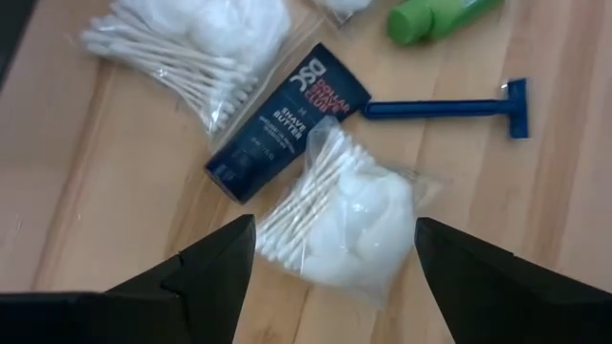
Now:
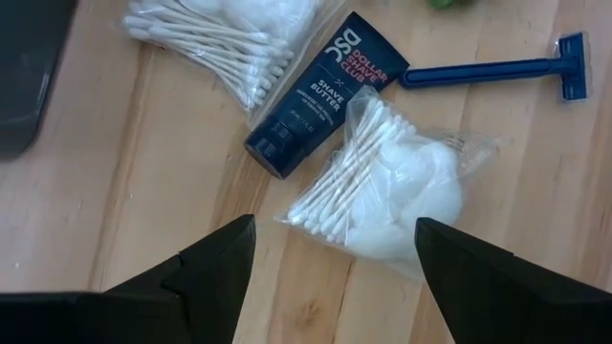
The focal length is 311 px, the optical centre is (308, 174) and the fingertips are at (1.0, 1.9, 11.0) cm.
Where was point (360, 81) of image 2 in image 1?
[323, 111]
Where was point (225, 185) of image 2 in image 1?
[182, 210]
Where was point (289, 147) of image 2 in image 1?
[249, 173]
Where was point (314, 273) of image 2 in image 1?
[269, 301]
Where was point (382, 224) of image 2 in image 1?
[339, 252]
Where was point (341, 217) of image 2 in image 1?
[298, 245]
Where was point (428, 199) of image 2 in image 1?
[383, 230]
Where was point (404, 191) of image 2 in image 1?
[360, 221]
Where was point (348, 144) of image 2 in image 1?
[308, 173]
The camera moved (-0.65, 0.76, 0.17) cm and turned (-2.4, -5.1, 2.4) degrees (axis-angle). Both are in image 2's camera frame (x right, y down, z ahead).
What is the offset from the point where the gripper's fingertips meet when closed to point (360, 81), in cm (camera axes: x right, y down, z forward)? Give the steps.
Same point in image 1: (323, 111)
Lens distortion: small
With the camera's turn undone = (323, 111) rotated by (2.4, 5.1, -2.4) degrees = (348, 96)
Disparity in y = 96 - 81 = 15 px
Pixels from centre = 96 - 174 = -78 px
Depth = (focal length · move down - pixels from centre · move ahead) / disparity = (311 · 0.76 - (-78) · 0.17) / 15 = (236.36 - (-13.26)) / 15 = 249.62 / 15 = 16.6 cm
Right of the camera = (x - centre x) · depth / focal length = (360 - 308) · 16.6 / 311 = 2.8 cm
Down from the camera = (y - centre y) · depth / focal length = (81 - 174) · 16.6 / 311 = -5.0 cm
Offset = (right, down, depth) - fingertips = (2.8, -5.0, 16.6) - (1.0, 1.9, 11.0) = (1.8, -6.9, 5.6) cm
Between the fingers? no
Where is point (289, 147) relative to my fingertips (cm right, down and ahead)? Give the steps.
Same point in image 1: (249, 173)
Lens distortion: small
With the camera's turn undone = (249, 173) rotated by (2.4, 5.1, -2.4) degrees = (277, 162)
Disparity in y = 162 - 147 = 15 px
Pixels from centre = 162 - 174 = -12 px
Depth = (focal length · move down - pixels from centre · move ahead) / disparity = (311 · 0.76 - (-12) · 0.17) / 15 = (236.36 - (-2.04)) / 15 = 238.4 / 15 = 15.9 cm
Right of the camera = (x - centre x) · depth / focal length = (289 - 308) · 15.9 / 311 = -1.0 cm
Down from the camera = (y - centre y) · depth / focal length = (147 - 174) · 15.9 / 311 = -1.4 cm
Offset = (right, down, depth) - fingertips = (-1.0, -1.4, 15.9) - (1.0, 1.9, 11.0) = (-2.0, -3.3, 4.9) cm
Between the fingers? no
